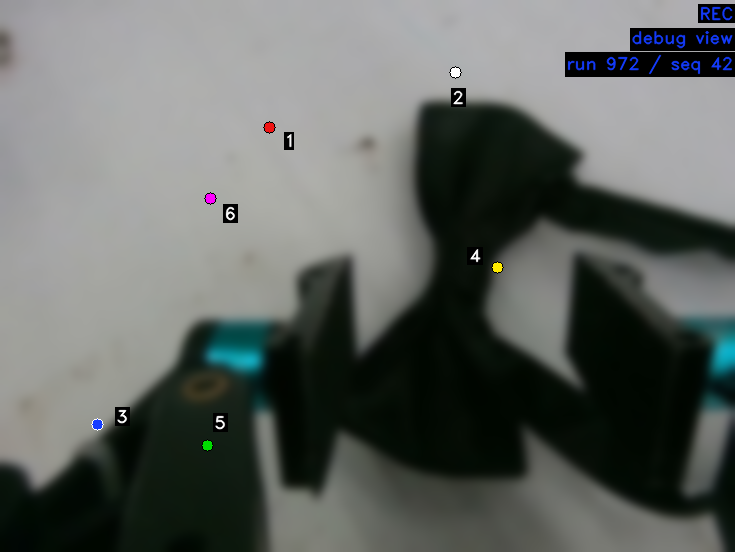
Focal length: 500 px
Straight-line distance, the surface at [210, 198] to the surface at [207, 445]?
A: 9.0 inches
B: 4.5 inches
B

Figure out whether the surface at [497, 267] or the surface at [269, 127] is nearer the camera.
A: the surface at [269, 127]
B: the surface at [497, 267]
B

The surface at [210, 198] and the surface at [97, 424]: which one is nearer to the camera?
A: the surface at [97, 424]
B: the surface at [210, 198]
A

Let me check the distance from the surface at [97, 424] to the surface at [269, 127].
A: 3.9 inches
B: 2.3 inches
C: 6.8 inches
A

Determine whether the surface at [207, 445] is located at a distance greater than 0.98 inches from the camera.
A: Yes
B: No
A

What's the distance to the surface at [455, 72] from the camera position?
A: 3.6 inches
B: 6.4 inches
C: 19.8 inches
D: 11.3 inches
B

